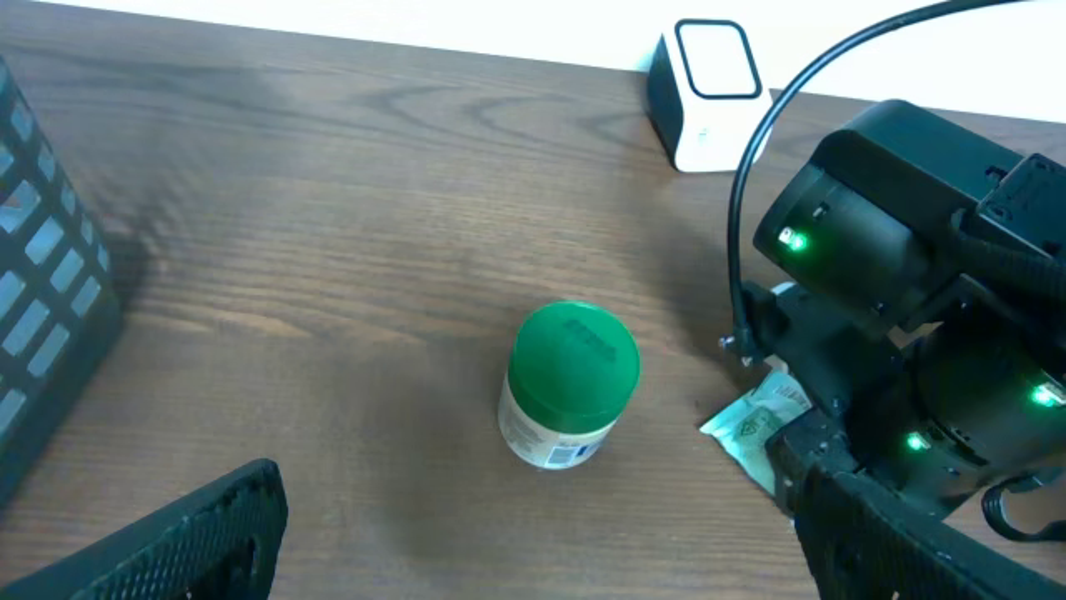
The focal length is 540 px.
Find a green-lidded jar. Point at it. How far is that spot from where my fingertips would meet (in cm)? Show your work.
Where the fingertips would meet: at (532, 492), depth ≈ 9.5 cm
Green-lidded jar: at (572, 380), depth ≈ 26.5 cm
Forward = object depth - fingertip depth = 26.5 - 9.5 = 17.0 cm
Right of the fingertips ≈ 1.8 cm
Down from the fingertips ≈ 0.5 cm
Straight-line distance = √(forward² + right² + down²) = √(17.0² + 1.8² + 0.5²) = 17.1 cm
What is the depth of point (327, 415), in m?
0.322
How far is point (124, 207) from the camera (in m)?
0.387
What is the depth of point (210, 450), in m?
0.300
